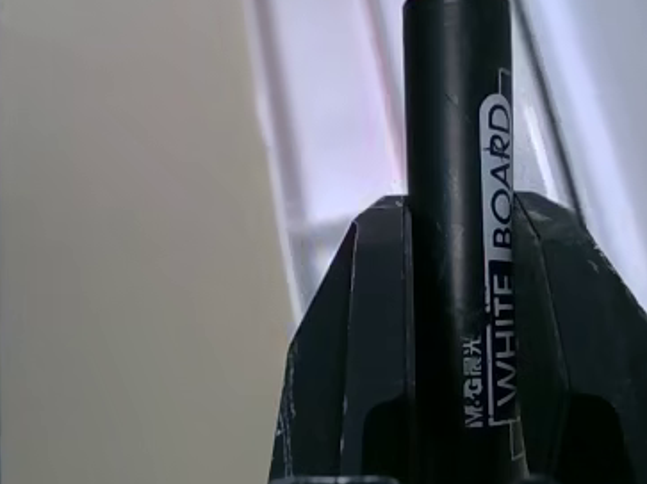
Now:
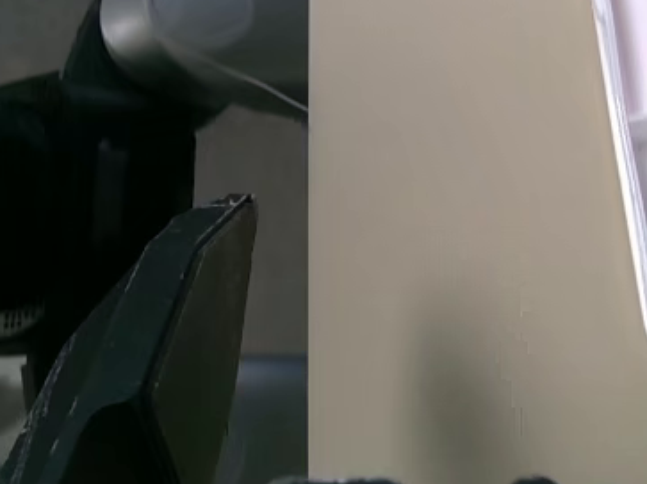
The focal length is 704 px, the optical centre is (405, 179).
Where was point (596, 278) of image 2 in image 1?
[269, 367]
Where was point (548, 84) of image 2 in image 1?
[226, 196]
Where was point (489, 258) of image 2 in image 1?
[176, 358]
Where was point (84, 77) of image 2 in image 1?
out of view
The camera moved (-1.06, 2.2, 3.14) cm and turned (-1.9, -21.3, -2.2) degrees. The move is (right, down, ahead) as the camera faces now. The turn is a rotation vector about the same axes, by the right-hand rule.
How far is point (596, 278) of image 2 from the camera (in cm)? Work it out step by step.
In image 1: (269, 367)
Lens distortion: small
With the camera's turn undone = (269, 367) rotated by (1.9, 21.3, 2.2) degrees = (527, 341)
Parallax in x = 527 - 596 = -69 px
Pixels from centre = 527 - 405 = 122 px
Depth = (focal length * move right - pixels from centre * move ahead) / parallax = (704 * (-1.06) - 122 * 3.14) / (-69) = (-746.24 - 383.08) / (-69) = -1129.32 / (-69) = 16.4 cm
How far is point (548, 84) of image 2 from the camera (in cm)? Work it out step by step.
In image 1: (226, 196)
Lens distortion: small
With the camera's turn undone = (226, 196) rotated by (1.9, 21.3, 2.2) degrees = (492, 171)
Parallax in y = 171 - 84 = 87 px
Pixels from centre = 171 - 179 = -8 px
Depth = (focal length * move down - pixels from centre * move ahead) / parallax = (704 * 2.2 - (-8) * 3.14) / 87 = (1548.8 - (-25.12)) / 87 = 1573.92 / 87 = 18.1 cm
